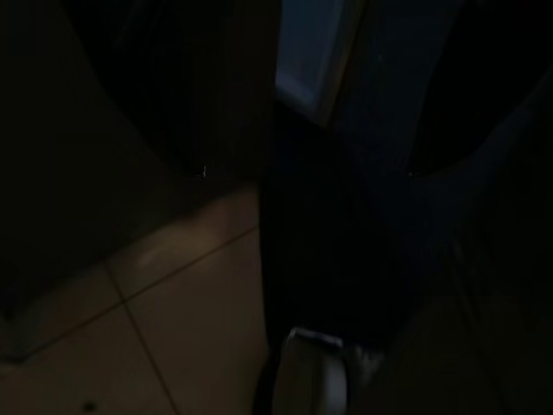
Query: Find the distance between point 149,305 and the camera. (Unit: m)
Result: Approx. 0.69 m.
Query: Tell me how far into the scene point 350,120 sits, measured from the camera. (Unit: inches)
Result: Approx. 40 in.
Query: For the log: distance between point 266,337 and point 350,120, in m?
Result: Approx. 0.66 m.
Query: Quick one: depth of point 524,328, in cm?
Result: Approx. 8 cm.
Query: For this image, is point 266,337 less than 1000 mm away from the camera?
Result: Yes.
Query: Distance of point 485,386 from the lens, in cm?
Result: Approx. 9 cm.
